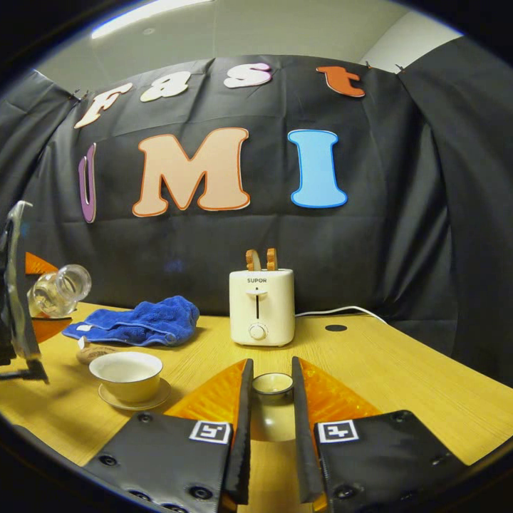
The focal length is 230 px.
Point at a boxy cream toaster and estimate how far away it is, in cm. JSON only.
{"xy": [261, 301], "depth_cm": 43.8}
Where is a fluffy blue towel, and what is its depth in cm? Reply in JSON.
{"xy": [159, 323], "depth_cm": 43.5}
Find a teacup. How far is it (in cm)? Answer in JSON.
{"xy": [127, 371], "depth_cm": 20.3}
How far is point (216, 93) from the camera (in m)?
0.652
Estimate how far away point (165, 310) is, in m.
0.470
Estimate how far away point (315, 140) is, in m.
0.664
